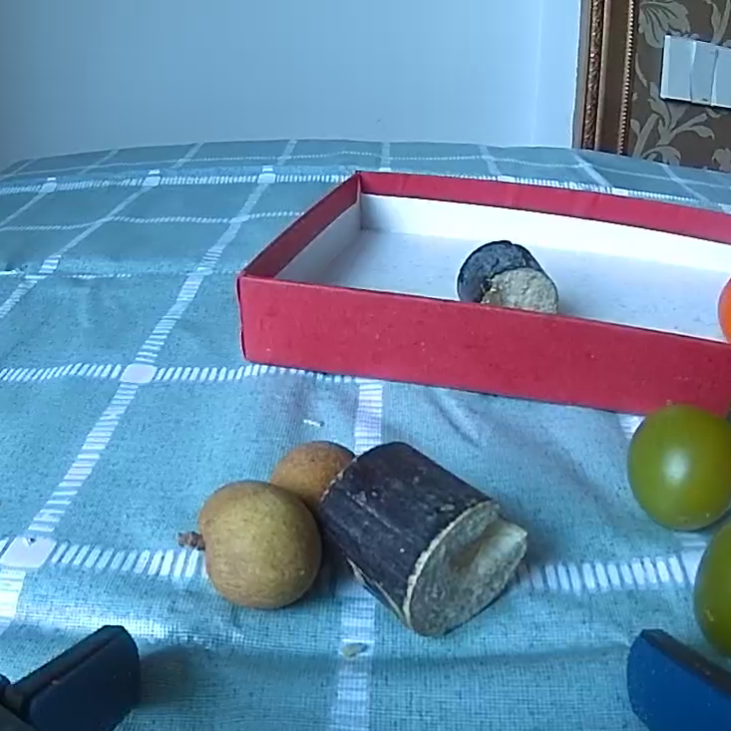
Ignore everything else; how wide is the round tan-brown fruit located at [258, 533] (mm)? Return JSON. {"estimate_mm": 26}
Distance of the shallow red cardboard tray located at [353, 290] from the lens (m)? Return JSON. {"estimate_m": 0.25}
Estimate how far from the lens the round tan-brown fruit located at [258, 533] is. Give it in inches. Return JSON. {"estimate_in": 6}
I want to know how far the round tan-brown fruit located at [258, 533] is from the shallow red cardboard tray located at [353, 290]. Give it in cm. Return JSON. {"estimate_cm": 11}
